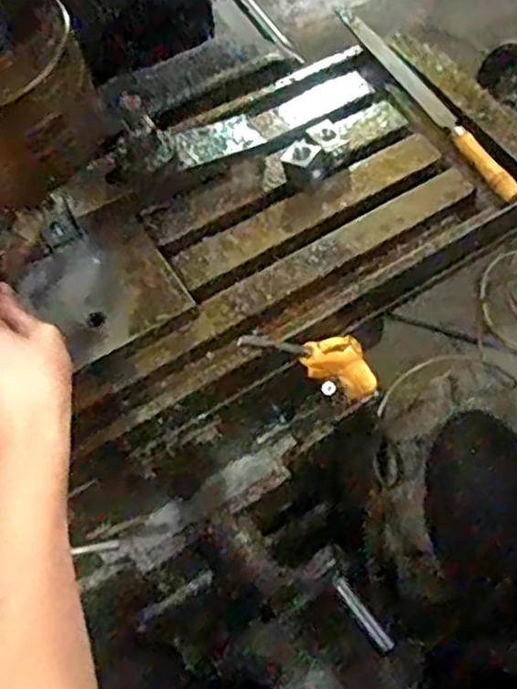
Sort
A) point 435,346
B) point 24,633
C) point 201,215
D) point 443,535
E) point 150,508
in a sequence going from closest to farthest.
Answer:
1. point 24,633
2. point 201,215
3. point 150,508
4. point 443,535
5. point 435,346

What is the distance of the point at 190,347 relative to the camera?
0.519 meters

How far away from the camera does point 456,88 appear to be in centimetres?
62.0

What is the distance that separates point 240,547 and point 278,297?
243mm

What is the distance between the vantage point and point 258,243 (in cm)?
55.4

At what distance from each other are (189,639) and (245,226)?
0.361 meters

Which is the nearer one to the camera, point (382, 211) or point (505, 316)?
point (382, 211)

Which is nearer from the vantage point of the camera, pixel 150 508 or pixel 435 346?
pixel 150 508

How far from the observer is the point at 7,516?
1.186 ft

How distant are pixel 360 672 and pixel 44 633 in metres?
0.375

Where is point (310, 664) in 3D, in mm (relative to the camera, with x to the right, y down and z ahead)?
(50, 280, 621)

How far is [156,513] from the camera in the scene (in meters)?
0.631

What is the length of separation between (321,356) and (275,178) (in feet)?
0.555

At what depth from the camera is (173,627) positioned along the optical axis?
0.626 metres

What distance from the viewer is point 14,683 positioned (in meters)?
0.318

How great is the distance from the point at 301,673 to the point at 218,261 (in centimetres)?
36.8

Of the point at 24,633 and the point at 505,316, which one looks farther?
the point at 505,316

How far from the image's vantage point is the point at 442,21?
83.92 inches

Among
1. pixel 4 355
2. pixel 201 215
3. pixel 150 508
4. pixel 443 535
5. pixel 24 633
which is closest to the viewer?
pixel 24 633

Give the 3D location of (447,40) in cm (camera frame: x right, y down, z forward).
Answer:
(62.4, -100.1, 214.8)

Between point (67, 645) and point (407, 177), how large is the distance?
42.8 cm

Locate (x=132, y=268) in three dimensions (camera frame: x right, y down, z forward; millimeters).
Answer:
(-91, -58, 527)

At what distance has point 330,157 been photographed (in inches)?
22.72
